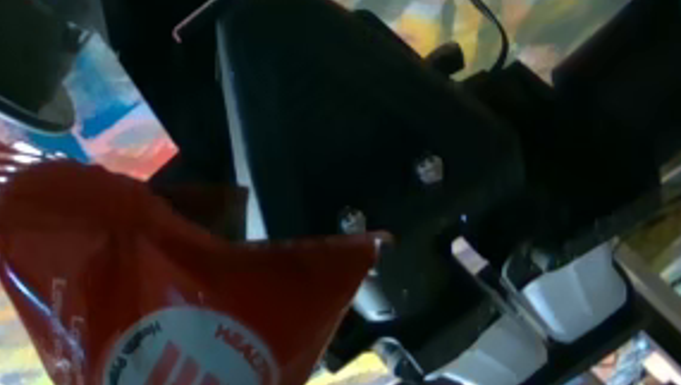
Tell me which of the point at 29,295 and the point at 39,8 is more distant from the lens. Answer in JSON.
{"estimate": "point at 39,8"}
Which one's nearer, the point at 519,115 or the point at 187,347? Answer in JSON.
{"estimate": "point at 187,347"}
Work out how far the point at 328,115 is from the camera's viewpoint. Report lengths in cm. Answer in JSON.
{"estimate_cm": 16.5}
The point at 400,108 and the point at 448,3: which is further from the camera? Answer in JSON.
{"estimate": "point at 448,3"}
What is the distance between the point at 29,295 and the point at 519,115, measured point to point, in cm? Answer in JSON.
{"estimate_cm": 30.2}
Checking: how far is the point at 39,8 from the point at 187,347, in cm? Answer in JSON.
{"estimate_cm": 32.2}
